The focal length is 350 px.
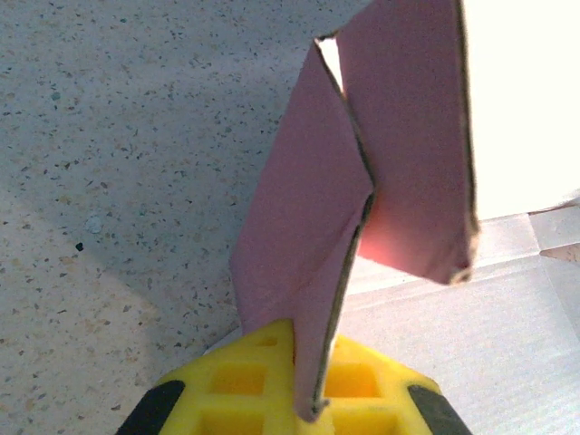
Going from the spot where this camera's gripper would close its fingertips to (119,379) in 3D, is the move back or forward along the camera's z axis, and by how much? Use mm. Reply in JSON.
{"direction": "forward", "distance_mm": 46}

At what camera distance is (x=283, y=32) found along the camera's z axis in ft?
0.76

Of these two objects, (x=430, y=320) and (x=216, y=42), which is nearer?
(x=430, y=320)

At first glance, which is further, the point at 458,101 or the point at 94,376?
the point at 94,376

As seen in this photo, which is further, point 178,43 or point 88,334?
point 178,43

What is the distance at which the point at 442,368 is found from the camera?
0.18 meters

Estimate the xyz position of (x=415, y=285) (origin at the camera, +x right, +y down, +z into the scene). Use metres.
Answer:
(0.068, 0.037, 0.191)

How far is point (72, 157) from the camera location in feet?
0.54

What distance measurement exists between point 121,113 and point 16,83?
49mm

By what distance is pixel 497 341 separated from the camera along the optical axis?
0.633ft

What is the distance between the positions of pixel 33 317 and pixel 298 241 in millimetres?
119

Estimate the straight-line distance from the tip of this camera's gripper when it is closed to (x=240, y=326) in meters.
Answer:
0.07

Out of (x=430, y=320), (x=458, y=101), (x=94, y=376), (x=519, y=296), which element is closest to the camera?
(x=458, y=101)

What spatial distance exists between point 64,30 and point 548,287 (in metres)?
0.32

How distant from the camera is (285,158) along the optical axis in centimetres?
9.8

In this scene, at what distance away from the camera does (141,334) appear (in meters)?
0.15

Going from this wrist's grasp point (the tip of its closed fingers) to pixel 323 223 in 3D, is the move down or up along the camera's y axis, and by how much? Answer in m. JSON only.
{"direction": "up", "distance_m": 0.033}

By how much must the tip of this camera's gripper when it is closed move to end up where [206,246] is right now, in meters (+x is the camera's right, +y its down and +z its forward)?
(-0.041, -0.020, 0.075)

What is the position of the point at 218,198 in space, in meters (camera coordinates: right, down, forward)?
(-0.036, -0.009, 0.178)

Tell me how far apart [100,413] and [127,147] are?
0.12 m

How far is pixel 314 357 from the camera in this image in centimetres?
6.4

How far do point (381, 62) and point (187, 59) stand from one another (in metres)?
0.17

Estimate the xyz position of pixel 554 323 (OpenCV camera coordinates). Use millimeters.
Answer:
(157, 64, 208)

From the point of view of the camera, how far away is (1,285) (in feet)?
0.46

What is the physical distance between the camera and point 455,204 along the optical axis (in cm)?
5.2

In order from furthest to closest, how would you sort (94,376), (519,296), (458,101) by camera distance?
(519,296) > (94,376) > (458,101)

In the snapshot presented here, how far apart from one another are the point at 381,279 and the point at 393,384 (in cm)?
12.8
